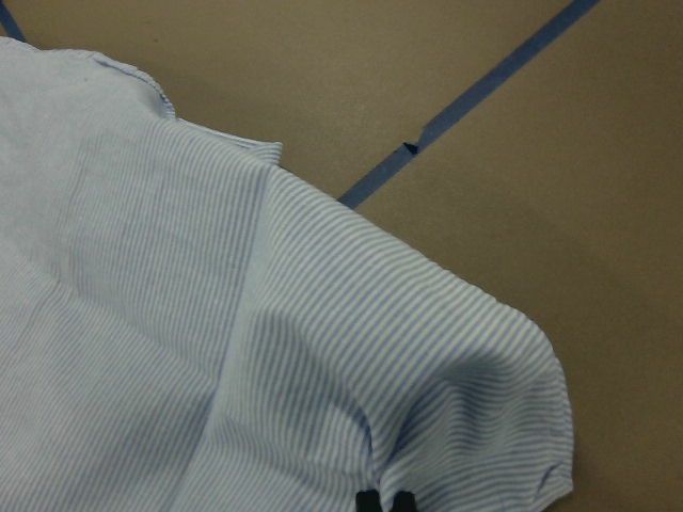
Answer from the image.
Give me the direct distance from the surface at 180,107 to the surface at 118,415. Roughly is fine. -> 18 cm or so.
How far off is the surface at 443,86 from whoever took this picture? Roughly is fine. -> I'd estimate 25 cm.
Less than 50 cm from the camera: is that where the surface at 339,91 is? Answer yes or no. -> yes
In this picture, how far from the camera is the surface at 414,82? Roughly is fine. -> Somewhere near 25 cm.
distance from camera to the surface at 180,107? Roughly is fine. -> Roughly 29 cm from the viewpoint.
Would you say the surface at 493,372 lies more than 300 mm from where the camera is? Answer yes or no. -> no
